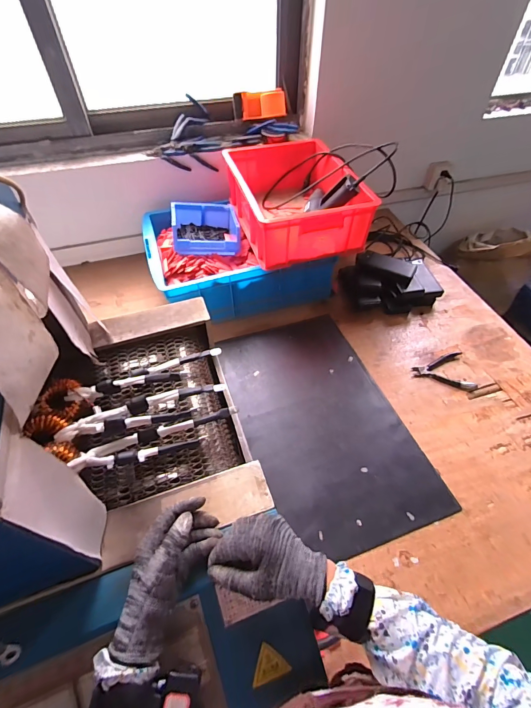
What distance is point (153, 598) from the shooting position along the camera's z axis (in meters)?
0.350

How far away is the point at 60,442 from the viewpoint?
47.6 cm

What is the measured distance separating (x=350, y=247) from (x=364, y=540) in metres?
0.667

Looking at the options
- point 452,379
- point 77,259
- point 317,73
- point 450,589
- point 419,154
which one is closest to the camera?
point 450,589

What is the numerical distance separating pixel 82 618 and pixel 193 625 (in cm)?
12.3

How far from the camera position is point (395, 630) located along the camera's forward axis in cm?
34.6

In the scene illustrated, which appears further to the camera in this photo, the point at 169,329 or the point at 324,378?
the point at 324,378

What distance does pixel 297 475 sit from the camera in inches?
27.88

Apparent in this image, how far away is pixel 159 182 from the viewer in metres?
1.024

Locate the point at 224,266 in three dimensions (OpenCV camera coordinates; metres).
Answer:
(-0.110, -0.237, 0.934)

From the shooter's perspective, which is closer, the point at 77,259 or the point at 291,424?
the point at 291,424

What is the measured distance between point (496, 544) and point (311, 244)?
2.365 feet

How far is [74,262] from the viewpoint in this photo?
1107 mm

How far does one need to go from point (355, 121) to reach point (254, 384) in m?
0.872

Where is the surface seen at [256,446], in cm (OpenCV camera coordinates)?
(-2.0, 20.0, 75.5)

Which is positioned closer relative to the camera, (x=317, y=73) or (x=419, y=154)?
(x=317, y=73)

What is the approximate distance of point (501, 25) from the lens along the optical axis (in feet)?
3.471

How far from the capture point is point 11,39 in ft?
3.149

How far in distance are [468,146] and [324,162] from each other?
781 millimetres

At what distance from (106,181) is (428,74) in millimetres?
1303

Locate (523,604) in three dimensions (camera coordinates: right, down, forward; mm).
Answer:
(421, 409, 566)

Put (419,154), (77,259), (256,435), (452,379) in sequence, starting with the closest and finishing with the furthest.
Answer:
(256,435) → (452,379) → (77,259) → (419,154)

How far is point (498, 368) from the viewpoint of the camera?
0.864 m
